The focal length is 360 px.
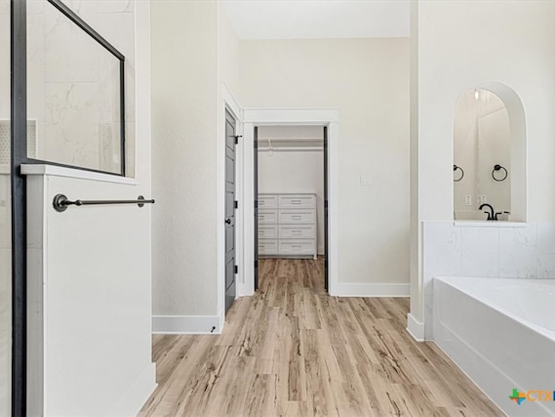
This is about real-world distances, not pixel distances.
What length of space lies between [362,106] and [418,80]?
1320 millimetres

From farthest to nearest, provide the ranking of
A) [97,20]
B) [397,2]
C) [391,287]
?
[391,287], [397,2], [97,20]

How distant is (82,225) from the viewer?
133cm

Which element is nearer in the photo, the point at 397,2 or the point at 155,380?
the point at 155,380

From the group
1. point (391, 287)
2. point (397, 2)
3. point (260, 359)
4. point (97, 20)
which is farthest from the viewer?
point (391, 287)

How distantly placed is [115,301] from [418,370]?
181cm

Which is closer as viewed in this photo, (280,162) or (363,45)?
(363,45)

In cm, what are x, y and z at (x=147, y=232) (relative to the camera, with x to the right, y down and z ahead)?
(-73, 14, 201)

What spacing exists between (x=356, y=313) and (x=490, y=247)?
1.30 metres

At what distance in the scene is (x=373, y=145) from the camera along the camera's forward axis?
4008 millimetres

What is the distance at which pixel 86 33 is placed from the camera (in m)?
1.60

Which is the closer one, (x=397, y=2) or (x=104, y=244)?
(x=104, y=244)

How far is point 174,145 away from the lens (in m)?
2.90

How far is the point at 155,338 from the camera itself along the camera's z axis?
2.78 meters

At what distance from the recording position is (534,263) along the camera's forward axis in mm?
2674

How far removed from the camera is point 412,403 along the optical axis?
6.01 ft

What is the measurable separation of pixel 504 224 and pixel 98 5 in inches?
117

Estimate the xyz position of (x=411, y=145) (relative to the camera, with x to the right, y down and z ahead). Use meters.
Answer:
(1.09, -0.51, 2.90)

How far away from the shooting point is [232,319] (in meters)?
3.21

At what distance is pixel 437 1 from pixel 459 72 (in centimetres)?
56

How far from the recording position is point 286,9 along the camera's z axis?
3.44 metres

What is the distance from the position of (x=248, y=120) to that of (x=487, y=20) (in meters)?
2.40

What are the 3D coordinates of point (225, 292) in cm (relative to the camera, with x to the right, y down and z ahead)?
(-48, 79, 334)
